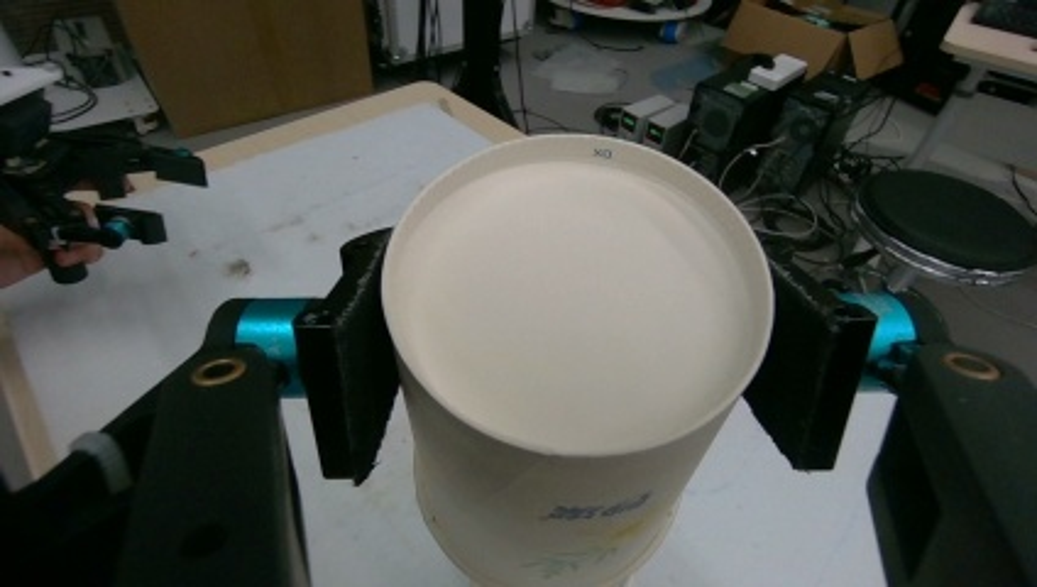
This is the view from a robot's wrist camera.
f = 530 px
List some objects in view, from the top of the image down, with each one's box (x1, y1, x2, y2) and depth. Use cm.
1. cardboard box: [724, 0, 902, 78], 212.4 cm
2. cardboard box: [117, 0, 372, 137], 172.9 cm
3. black round stool: [851, 171, 1037, 291], 96.7 cm

